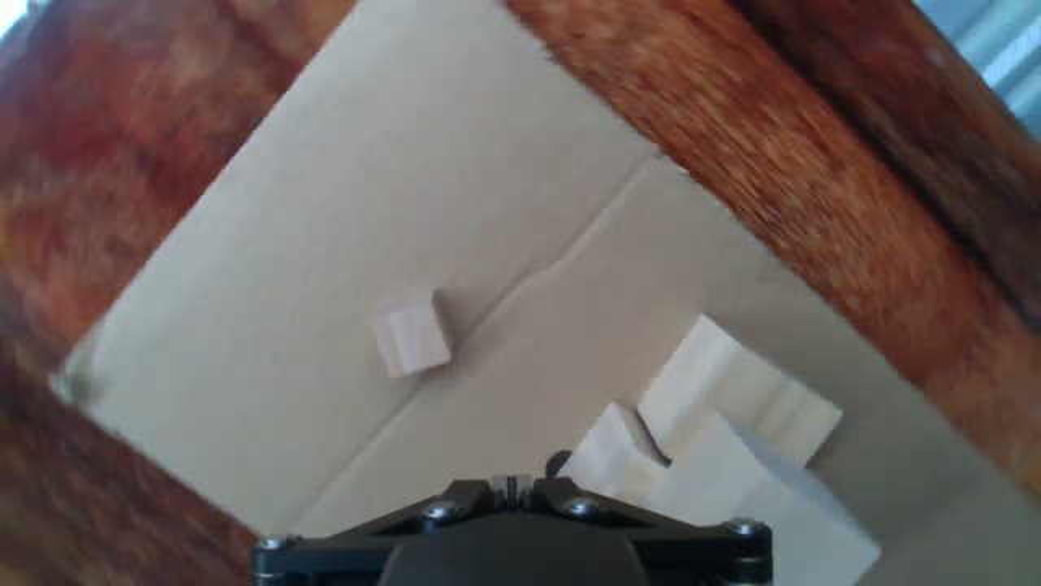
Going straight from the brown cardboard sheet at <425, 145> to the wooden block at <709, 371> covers 172 mm.
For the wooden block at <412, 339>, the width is 31 mm.
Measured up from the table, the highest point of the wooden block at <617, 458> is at 70 mm.
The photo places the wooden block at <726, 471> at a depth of 293 mm.
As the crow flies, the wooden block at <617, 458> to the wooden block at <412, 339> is 111 mm.
